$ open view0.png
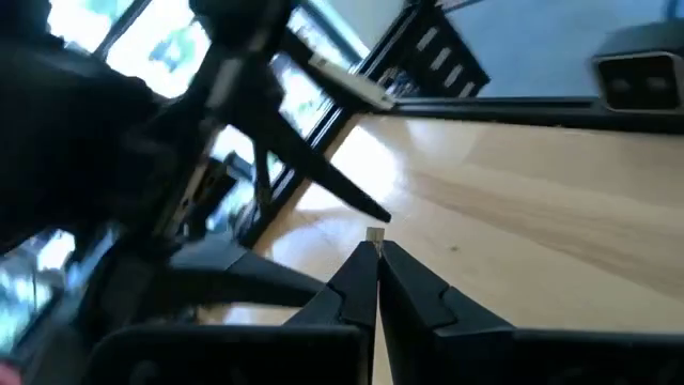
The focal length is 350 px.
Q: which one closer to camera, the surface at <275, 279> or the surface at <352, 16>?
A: surface at <275, 279>
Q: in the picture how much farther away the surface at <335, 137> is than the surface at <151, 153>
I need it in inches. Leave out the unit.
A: 18.1
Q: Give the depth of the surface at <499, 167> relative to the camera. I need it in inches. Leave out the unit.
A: 11.5
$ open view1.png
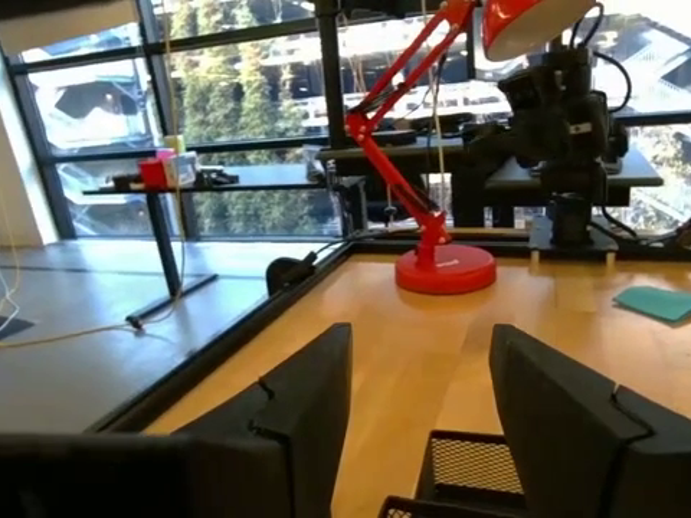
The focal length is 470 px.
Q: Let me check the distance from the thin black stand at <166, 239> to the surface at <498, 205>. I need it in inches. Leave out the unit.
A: 93.3
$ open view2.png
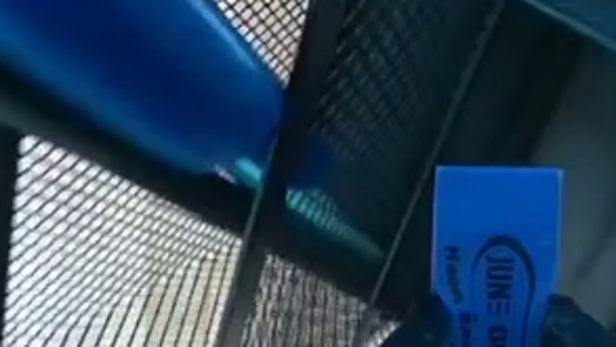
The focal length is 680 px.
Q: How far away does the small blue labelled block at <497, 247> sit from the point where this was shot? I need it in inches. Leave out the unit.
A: 3.6
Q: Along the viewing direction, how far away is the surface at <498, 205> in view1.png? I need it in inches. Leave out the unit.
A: 40.4
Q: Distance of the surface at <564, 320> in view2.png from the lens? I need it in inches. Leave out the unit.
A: 3.4
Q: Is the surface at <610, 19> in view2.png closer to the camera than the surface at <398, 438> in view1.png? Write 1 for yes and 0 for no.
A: 1
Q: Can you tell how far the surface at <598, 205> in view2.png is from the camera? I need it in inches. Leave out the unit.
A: 6.3
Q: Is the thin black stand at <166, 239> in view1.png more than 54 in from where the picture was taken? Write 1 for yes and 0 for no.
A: 1
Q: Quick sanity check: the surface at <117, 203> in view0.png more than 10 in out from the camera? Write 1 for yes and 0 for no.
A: 0
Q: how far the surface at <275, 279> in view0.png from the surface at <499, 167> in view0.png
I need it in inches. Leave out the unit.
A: 8.9
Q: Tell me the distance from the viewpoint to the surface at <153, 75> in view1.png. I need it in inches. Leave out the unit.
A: 147.2
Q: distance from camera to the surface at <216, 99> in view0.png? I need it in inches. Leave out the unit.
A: 5.5
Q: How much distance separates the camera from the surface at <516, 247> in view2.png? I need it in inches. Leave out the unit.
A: 3.6
